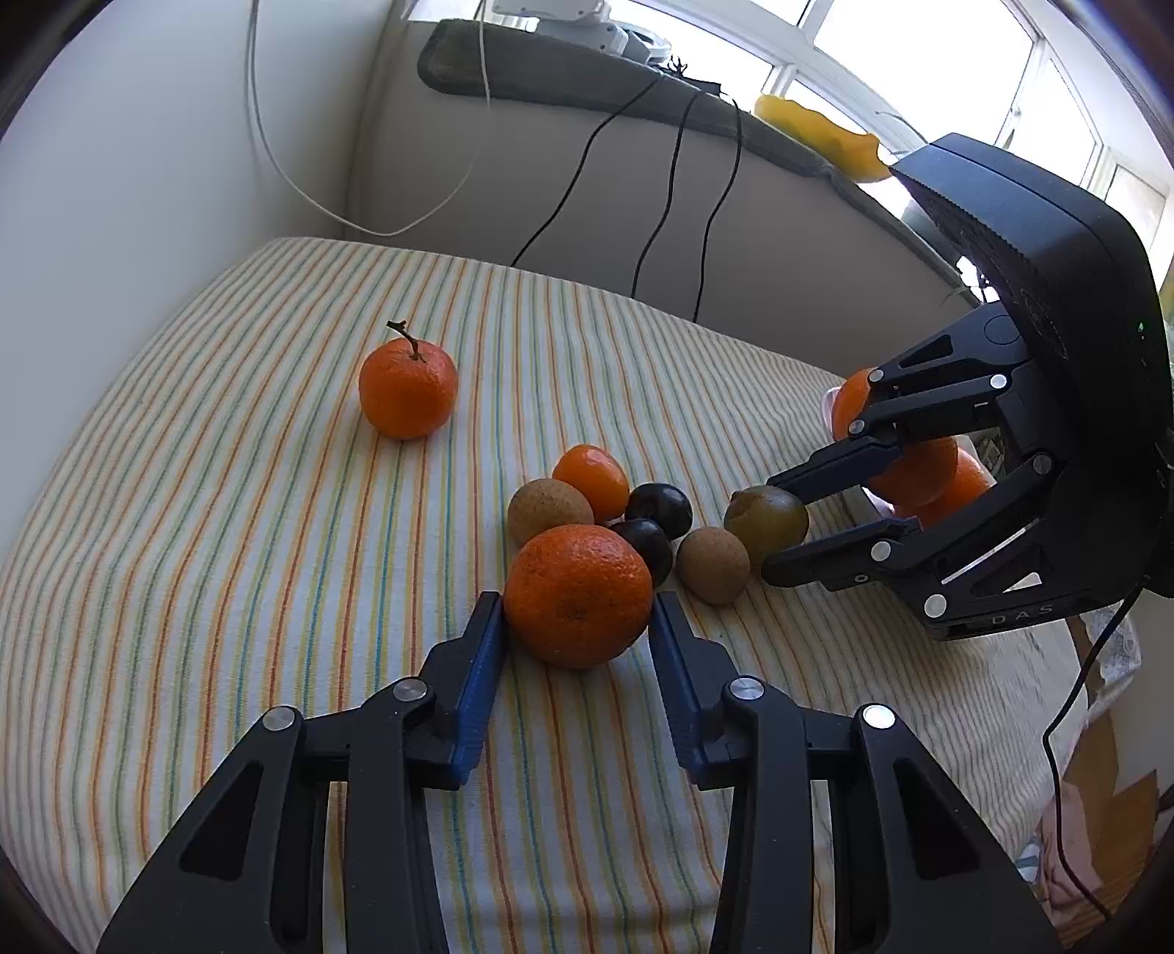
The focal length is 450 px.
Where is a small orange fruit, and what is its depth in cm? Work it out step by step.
Location: (577, 601)
Endpoints: (506, 582), (650, 609)
Size in the image = √((650 - 506)² + (609 - 582)²) = 147 px
Physical size ≈ 3.6 cm
Depth = focal length × physical size / size in the image = 450 × 3.6 / 147 = 11.0 cm
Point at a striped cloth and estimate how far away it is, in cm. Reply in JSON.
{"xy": [226, 548], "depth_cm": 10.5}
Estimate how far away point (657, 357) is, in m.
0.253
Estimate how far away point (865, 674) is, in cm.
15.0
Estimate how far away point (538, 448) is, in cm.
17.9
